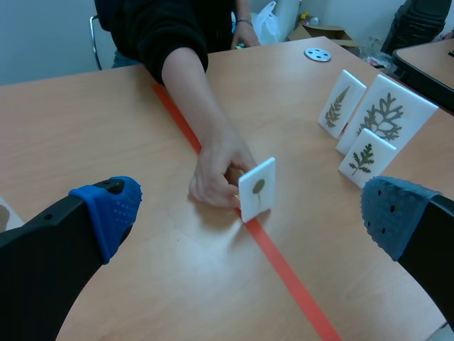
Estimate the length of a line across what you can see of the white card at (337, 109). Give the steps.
True size ~ 10.9 cm
Edge pixels: (326, 129), (355, 78)
Size in pixels = sqrt((355 - 326)**2 + (129 - 78)**2) = 59 px
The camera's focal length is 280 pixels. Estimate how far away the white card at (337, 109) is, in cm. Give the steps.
Distance from the camera = focal length * true size / size in pixels = 280 * 10.9 / 59 = 51.7 cm
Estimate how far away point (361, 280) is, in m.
0.35
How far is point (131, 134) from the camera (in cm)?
47.8
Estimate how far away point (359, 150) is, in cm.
43.6
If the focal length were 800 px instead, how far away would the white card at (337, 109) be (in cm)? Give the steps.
Distance from the camera = focal length * true size / size in pixels = 800 * 10.9 / 59 = 147.8 cm
